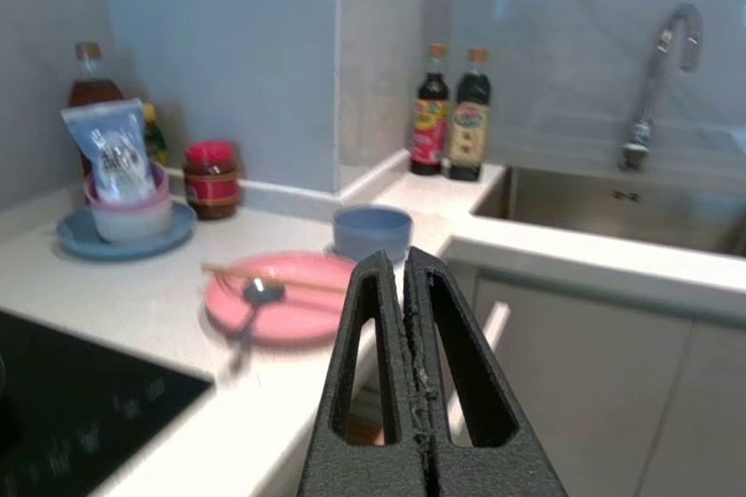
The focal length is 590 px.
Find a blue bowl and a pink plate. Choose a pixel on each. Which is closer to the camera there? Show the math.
Blue bowl: at (372, 227), depth ≈ 84.3 cm
Pink plate: at (295, 321), depth ≈ 65.0 cm
Depths: 65.0 < 84.3
Closer to the camera: pink plate
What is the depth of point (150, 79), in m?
0.95
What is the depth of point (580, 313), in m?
0.89
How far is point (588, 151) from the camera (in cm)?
128.5
